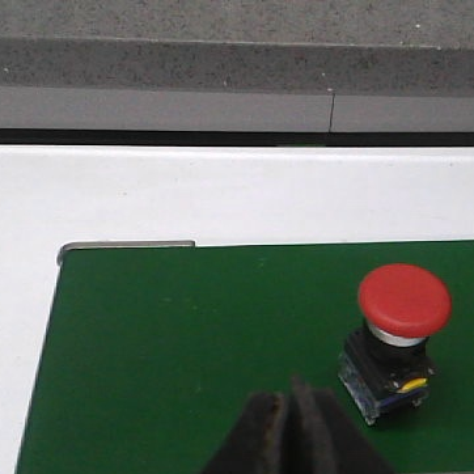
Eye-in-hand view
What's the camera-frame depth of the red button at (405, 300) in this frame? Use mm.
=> approx. 260 mm
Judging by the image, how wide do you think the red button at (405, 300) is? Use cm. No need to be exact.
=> approx. 4 cm
